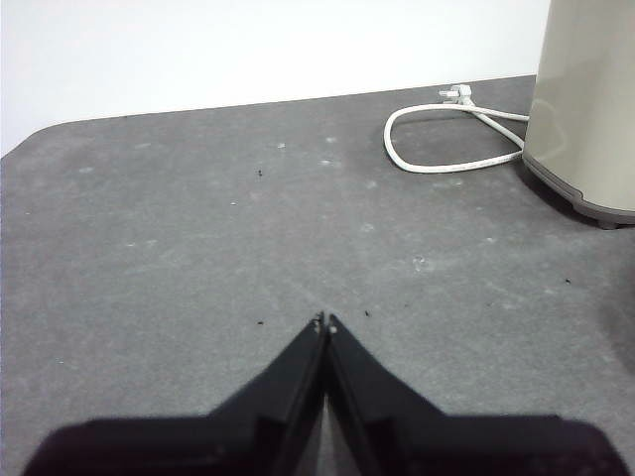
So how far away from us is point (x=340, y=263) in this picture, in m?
0.363 meters.
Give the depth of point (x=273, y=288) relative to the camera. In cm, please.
34.1 centimeters.
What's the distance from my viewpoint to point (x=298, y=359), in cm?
10.1 centimeters.
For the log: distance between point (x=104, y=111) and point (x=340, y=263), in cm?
55.0 centimeters.
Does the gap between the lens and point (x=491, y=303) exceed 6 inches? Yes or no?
Yes.
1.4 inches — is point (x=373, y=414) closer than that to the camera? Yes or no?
No.
